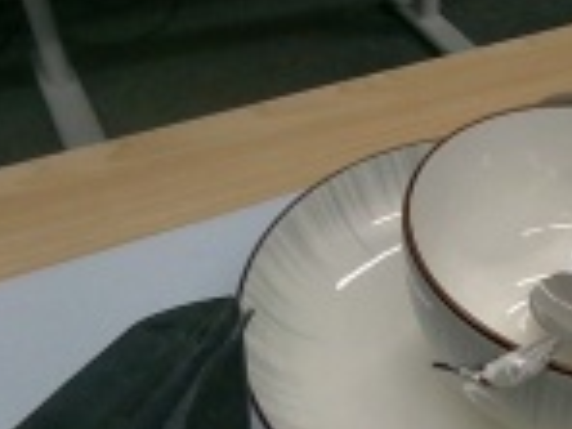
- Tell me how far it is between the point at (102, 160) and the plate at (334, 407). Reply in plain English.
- The distance from the point at (102, 160) to the plate at (334, 407) is 20.4 cm.
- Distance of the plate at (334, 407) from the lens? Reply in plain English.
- Along the camera's viewing axis, the plate at (334, 407) is 25.5 cm out.
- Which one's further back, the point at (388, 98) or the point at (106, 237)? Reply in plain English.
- Seen from the camera, of the point at (388, 98) and the point at (106, 237) the further one is the point at (388, 98).
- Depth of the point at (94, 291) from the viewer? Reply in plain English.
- In this image, the depth of the point at (94, 291) is roughly 31.8 cm.
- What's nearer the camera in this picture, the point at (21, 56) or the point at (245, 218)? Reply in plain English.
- Of the point at (21, 56) and the point at (245, 218), the shallower in depth is the point at (245, 218).
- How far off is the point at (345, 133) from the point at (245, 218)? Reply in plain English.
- Taking depth into account, the point at (245, 218) and the point at (345, 133) are 9.9 cm apart.
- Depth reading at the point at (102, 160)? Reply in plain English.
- Measured from the camera, the point at (102, 160) is 41.6 cm away.
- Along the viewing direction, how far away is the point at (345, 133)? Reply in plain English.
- The distance between the camera and the point at (345, 133) comes out to 42.2 cm.
